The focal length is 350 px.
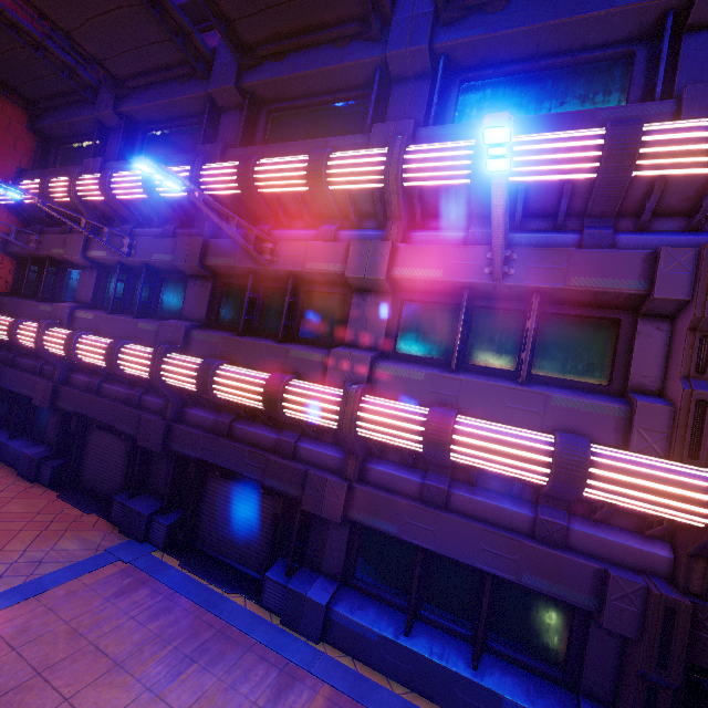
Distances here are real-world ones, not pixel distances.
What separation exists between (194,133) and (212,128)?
1.10m

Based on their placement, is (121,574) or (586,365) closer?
(586,365)

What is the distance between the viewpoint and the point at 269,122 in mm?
9492

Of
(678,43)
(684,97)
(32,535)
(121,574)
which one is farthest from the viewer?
(32,535)

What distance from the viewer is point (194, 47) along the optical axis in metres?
9.06

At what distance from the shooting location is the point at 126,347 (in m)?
9.00

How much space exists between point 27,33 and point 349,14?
943 cm

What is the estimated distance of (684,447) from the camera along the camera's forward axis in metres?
4.66

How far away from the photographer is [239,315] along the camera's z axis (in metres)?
9.20

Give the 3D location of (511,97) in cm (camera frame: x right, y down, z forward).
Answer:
(313, -509, 704)

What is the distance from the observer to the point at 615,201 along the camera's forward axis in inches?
220

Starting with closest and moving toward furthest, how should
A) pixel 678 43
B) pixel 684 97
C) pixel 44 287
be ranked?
1. pixel 684 97
2. pixel 678 43
3. pixel 44 287

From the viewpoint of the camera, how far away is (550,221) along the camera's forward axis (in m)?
6.29

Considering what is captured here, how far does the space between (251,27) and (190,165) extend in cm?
346

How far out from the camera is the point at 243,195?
817cm

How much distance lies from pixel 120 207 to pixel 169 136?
9.24 ft

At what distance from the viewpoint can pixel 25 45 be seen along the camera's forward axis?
9852 mm

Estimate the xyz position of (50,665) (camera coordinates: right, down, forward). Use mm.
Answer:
(-4530, 4646, 5281)

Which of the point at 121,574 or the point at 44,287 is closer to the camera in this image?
the point at 121,574

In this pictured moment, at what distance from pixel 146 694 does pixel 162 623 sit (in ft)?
4.52

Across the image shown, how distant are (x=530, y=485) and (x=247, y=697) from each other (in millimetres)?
5460

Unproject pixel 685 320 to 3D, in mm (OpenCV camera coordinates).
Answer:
(4683, -477, 5004)
